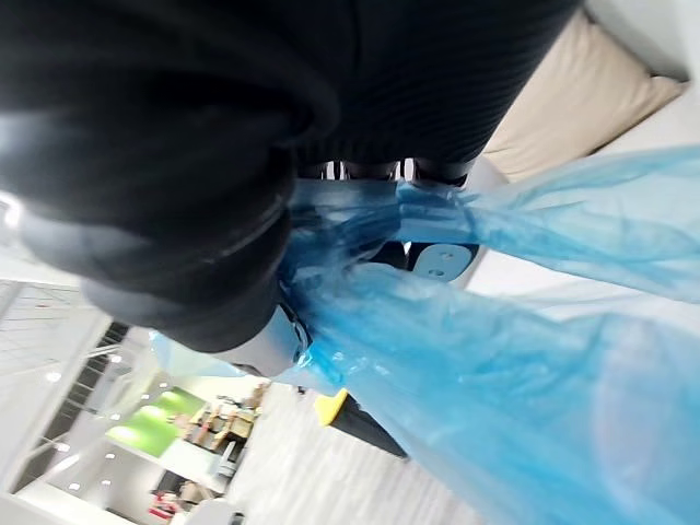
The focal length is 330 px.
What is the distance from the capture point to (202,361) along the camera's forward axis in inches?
3.94

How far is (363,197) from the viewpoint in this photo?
9.9cm

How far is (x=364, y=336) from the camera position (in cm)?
10.9

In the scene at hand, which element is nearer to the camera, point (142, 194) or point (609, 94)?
point (142, 194)

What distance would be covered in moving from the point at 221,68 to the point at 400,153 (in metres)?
0.050

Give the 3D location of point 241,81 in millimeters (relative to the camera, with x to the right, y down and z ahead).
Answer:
(-13, -26, 44)

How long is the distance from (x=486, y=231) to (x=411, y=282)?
0.105ft

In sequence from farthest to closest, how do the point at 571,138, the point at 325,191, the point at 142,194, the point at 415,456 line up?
1. the point at 571,138
2. the point at 415,456
3. the point at 325,191
4. the point at 142,194

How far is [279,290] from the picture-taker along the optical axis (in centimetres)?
8.8

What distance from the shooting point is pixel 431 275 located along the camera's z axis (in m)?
0.127

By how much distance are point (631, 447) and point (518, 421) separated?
0.197 ft

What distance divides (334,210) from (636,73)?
0.726 m

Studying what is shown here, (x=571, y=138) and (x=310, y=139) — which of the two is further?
(x=571, y=138)

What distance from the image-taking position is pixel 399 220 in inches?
4.12

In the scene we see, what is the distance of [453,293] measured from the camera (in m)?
0.129

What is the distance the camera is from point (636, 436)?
0.133 m

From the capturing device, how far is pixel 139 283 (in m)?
0.051

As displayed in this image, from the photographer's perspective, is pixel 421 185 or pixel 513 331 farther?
pixel 513 331

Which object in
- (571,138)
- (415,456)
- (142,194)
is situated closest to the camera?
(142,194)

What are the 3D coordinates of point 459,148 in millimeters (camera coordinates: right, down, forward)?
(29, -31, 80)

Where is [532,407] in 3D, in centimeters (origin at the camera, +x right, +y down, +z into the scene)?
(6.9, 4.7, 11.8)

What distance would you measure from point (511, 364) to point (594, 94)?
2.221 ft

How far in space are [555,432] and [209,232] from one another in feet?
0.441
